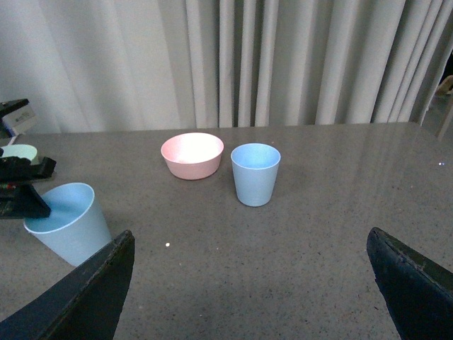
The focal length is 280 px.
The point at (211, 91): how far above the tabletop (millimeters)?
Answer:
95 mm
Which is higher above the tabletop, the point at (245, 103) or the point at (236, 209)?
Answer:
the point at (245, 103)
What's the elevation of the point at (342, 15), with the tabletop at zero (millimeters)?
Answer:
248 mm
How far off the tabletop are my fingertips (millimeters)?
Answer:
224 mm
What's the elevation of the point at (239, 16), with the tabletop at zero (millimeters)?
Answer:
248 mm
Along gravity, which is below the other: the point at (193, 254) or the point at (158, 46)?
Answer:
the point at (193, 254)
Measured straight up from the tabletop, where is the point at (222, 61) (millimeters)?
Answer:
164 mm
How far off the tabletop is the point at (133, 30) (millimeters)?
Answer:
226 mm
